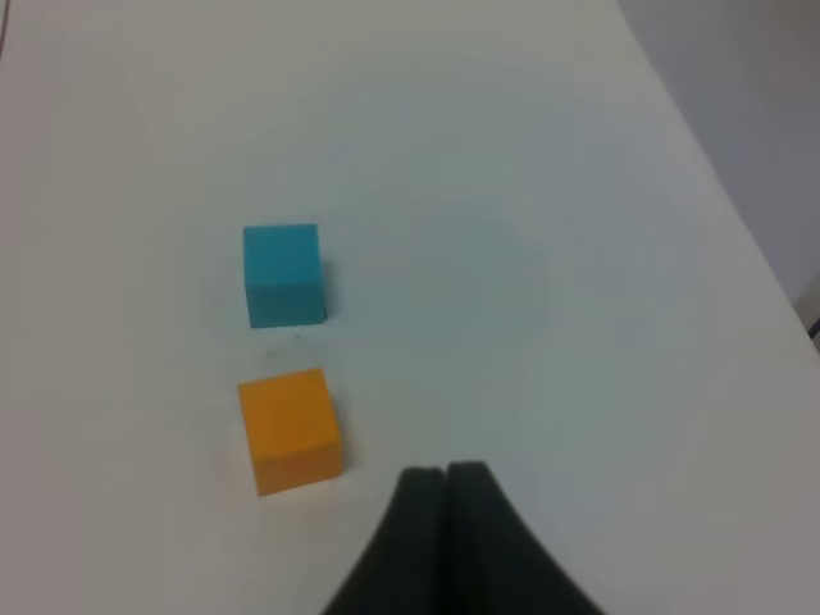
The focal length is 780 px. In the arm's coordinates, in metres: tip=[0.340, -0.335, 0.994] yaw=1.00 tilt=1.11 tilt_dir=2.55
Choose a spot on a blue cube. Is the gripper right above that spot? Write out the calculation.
Blue cube: at (283, 265)
Going straight down, the gripper lands: below the image
Offset right in the image ~ -0.054 m
Offset up in the image ~ 0.236 m
Image right, in the arm's axes = (cos(yaw), sin(yaw)) = (cos(1.00), sin(1.00)) = (0.540, 0.841)
Image up, in the arm's axes = (-sin(yaw), cos(yaw)) = (-0.841, 0.540)
Move = offset right * image right + offset up * image up = -0.054 * (0.540, 0.841) + 0.236 * (-0.841, 0.540) = (-0.228, 0.082) m
Goal = tip + move = (0.340, -0.335) + (-0.228, 0.082) = (0.112, -0.253) m
Distance to move = sqrt((-0.228)**2 + 0.082**2) = 0.242 m
Lined up (within 0.02 m)? 0.242 >= 0.02, so no
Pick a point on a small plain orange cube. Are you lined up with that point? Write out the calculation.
Small plain orange cube: at (295, 441)
Going straight down, the gripper lands: below the image
Offset right in the image ~ -0.040 m
Offset up in the image ~ 0.131 m
Image right, in the arm's axes = (cos(yaw), sin(yaw)) = (cos(1.00), sin(1.00)) = (0.540, 0.841)
Image up, in the arm's axes = (-sin(yaw), cos(yaw)) = (-0.841, 0.540)
Move = offset right * image right + offset up * image up = -0.040 * (0.540, 0.841) + 0.131 * (-0.841, 0.540) = (-0.132, 0.037) m
Goal = tip + move = (0.340, -0.335) + (-0.132, 0.037) = (0.208, -0.298) m
Distance to move = sqrt((-0.132)**2 + 0.037**2) = 0.137 m
Lined up (within 0.02 m)? 0.137 >= 0.02, so no
